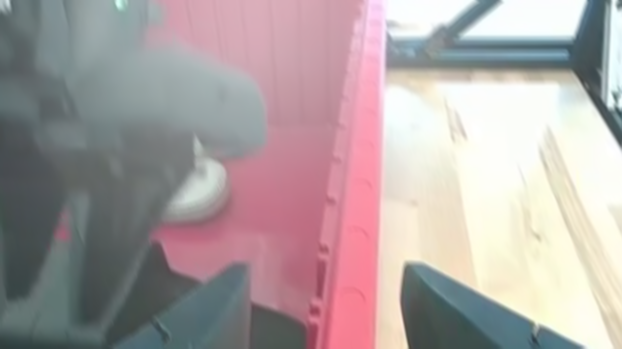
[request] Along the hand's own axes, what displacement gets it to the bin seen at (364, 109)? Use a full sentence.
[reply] In the end effector's own frame, reaching the bin seen at (364, 109) takes a move of 4.3 cm right, 1.2 cm up and 18.4 cm forward.
